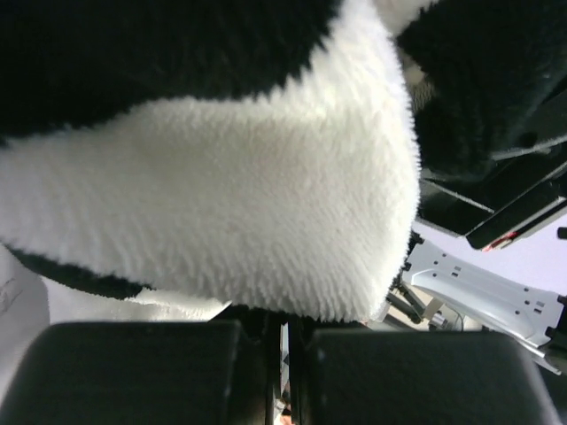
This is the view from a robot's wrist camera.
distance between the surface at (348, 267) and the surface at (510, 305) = 492 mm.
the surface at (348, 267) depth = 64 mm.
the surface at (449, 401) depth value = 30 mm.
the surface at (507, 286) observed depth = 465 mm.
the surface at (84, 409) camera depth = 30 mm.
